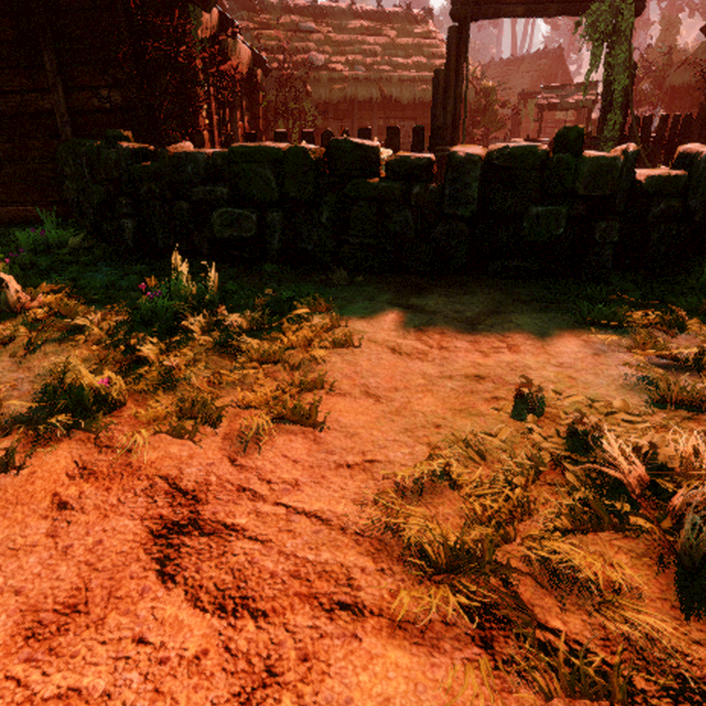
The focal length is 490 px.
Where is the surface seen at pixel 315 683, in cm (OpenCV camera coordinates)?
(-10, 85, 124)

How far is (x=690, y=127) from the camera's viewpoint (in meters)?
11.6

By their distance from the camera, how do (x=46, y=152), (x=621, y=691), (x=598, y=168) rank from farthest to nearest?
(x=46, y=152) → (x=598, y=168) → (x=621, y=691)

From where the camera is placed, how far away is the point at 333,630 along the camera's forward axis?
1380 millimetres

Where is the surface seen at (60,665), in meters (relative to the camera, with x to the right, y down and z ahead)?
(-0.80, 0.85, 1.24)

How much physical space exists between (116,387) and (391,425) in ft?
4.82

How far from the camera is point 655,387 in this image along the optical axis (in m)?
2.51

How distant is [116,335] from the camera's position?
3215 mm

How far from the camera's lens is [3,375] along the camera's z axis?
2836 mm

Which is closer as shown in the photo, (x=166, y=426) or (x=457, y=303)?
(x=166, y=426)

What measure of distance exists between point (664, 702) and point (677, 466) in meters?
0.89

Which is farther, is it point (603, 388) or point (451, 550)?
point (603, 388)

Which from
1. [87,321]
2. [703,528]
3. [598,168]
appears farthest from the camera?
[598,168]

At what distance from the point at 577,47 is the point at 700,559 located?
83134 millimetres

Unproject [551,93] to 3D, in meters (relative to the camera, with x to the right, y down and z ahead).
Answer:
(8.09, -10.79, 21.28)

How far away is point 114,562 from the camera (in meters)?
1.57

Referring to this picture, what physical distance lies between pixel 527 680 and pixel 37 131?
401 inches

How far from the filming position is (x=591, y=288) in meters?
3.87

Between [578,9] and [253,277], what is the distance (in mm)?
9654

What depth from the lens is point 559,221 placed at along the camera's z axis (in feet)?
12.8

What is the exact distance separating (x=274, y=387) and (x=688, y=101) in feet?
106

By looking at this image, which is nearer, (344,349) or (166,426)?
(166,426)

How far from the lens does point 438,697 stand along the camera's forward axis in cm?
123
